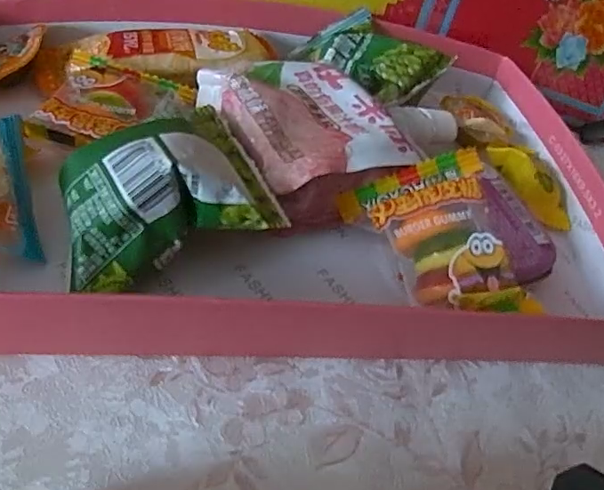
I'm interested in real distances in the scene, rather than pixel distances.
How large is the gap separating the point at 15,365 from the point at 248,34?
17.0 cm

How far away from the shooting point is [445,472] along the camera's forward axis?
13.8cm

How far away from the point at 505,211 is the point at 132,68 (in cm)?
14.7

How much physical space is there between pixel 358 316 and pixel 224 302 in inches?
1.31

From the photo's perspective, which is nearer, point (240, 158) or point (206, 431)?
point (206, 431)

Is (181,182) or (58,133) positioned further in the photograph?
(58,133)

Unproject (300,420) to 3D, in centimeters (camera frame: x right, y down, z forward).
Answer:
(0.0, 4.5, 13.7)

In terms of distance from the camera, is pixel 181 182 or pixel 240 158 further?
pixel 240 158

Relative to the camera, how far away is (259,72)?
0.188 metres

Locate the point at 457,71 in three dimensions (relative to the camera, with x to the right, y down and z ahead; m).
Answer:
(0.085, -0.095, 0.276)

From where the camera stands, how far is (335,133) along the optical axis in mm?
175

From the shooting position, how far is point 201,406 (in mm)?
132

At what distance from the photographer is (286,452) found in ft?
0.427

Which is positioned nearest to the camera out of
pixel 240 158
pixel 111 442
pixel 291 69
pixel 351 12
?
pixel 111 442

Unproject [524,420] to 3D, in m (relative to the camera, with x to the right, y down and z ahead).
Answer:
(0.073, 0.051, 0.158)

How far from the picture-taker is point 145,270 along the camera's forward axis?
0.142 metres

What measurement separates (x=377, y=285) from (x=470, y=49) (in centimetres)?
16.4

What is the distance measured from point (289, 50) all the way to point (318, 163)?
0.116 metres

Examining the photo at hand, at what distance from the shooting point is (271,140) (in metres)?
0.164

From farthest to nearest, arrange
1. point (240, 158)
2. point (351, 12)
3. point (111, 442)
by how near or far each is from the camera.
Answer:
point (351, 12)
point (240, 158)
point (111, 442)

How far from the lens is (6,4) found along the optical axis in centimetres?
20.5

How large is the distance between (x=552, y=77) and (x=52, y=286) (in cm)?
29.6

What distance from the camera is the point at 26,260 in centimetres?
14.6
